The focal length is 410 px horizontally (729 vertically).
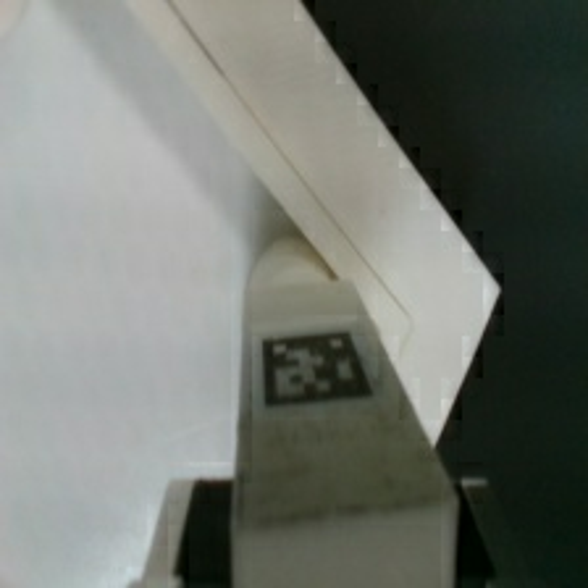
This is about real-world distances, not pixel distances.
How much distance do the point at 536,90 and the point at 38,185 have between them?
16.9cm

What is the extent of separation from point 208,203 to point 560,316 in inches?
5.32

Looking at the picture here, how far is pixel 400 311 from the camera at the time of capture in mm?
123

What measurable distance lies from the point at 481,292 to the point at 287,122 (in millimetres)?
65

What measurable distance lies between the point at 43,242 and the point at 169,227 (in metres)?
0.040

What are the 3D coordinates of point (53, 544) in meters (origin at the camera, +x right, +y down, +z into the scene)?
(-0.087, 0.051, 0.148)

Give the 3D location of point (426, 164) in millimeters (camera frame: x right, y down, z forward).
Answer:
(45, -25, 147)

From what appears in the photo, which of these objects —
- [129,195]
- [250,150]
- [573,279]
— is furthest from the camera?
[573,279]

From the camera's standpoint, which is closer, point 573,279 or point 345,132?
point 345,132

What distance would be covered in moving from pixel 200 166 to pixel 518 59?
111 millimetres

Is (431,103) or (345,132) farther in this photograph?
(431,103)

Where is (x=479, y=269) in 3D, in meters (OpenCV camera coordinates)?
(0.054, -0.003, 0.124)

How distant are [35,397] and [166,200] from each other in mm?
59

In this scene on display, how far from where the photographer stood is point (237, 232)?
139 mm

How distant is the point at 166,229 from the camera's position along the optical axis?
137 millimetres

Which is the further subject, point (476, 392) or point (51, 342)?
point (476, 392)

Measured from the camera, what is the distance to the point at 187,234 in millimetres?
138

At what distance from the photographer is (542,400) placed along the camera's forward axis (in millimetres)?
165

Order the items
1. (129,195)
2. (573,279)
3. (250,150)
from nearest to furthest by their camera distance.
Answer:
(250,150), (129,195), (573,279)

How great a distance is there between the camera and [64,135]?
13.0 centimetres

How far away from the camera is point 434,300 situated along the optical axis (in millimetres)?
124

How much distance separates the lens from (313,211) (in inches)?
4.55

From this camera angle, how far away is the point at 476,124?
147mm
